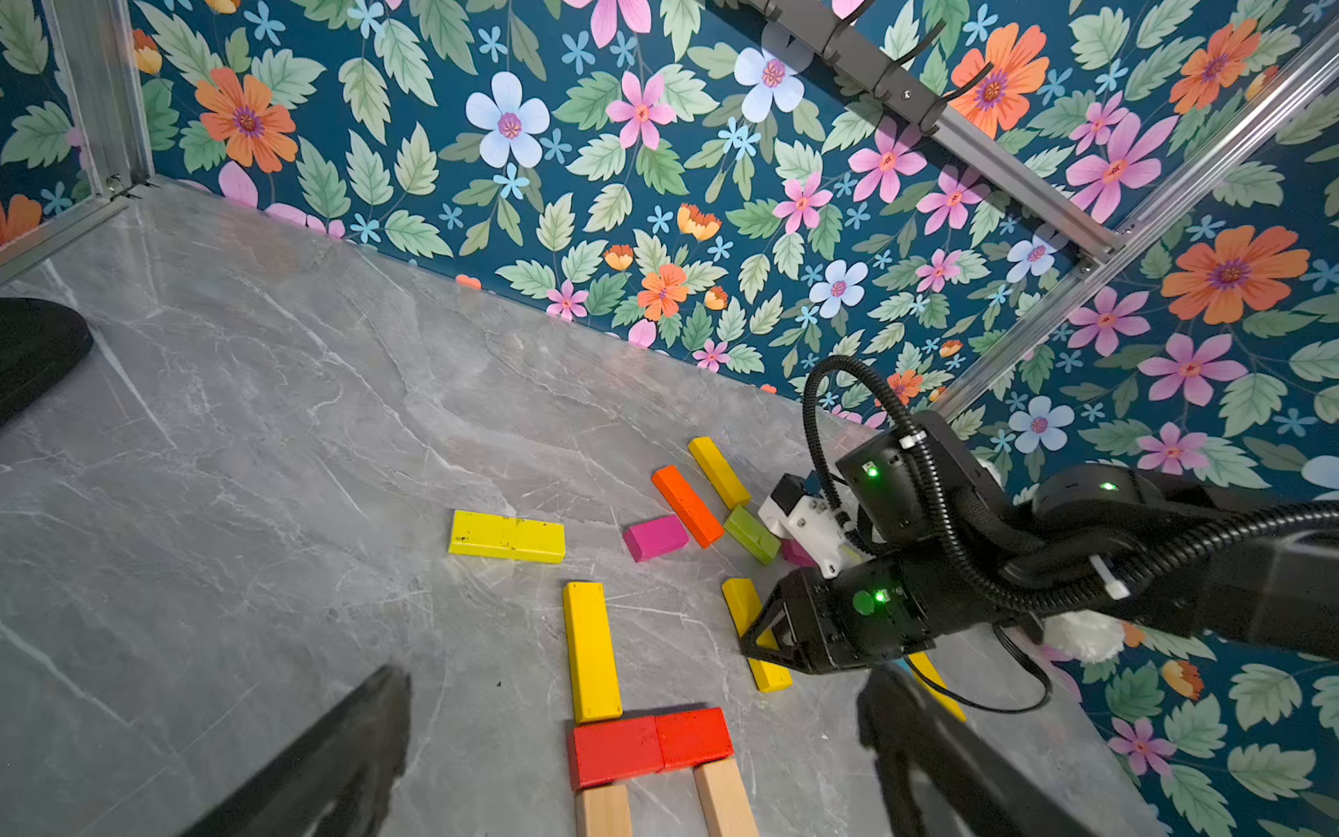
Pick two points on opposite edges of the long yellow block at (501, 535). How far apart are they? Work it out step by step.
Actual size: about 8.7 cm
Opposite edges: (451, 531), (564, 542)
Size in the image = sqrt((564 - 451)^2 + (542 - 531)^2) = 114 px
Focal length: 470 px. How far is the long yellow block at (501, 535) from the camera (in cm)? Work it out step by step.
Depth = focal length * actual size / size in the image = 470 * 8.7 / 114 = 35.9 cm
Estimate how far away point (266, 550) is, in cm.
30.0
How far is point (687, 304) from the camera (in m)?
0.680
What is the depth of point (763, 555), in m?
0.494
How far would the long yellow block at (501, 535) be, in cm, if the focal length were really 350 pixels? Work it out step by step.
Depth = focal length * actual size / size in the image = 350 * 8.7 / 114 = 26.7 cm
